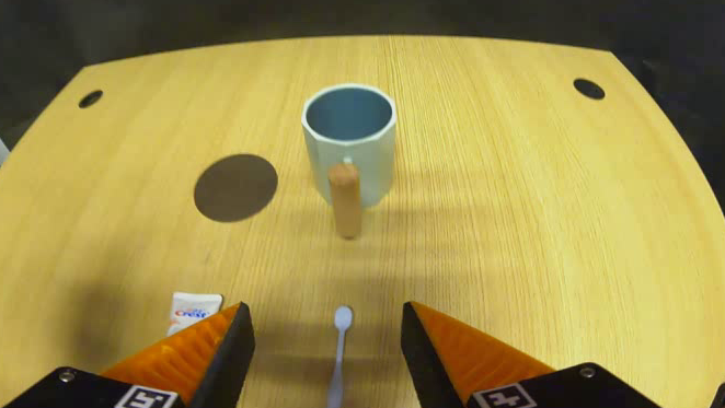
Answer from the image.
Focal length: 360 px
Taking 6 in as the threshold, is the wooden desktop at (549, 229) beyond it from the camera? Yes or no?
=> yes
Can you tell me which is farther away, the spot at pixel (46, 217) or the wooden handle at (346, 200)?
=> the spot at pixel (46, 217)
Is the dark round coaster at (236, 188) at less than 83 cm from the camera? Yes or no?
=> yes
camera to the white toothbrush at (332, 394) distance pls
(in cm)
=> 21.8 cm
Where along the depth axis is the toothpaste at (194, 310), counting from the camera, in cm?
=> 24.9 cm
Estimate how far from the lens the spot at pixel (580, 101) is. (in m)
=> 0.407 m
